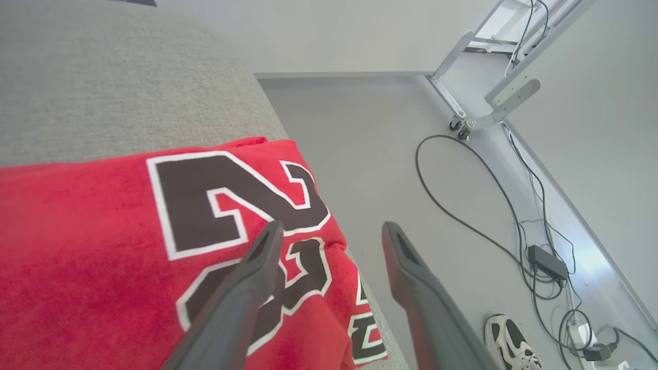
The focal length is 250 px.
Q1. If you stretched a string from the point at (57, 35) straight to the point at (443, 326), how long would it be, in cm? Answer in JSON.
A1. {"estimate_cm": 32.8}

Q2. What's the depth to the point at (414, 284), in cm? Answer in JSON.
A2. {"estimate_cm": 7.4}

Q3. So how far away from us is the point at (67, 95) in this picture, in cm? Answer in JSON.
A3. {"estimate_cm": 17.3}

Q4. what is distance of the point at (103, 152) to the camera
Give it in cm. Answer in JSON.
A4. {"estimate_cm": 16.1}

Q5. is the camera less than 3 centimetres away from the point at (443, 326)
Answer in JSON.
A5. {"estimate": false}

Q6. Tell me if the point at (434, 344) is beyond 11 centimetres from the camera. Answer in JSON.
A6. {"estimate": false}

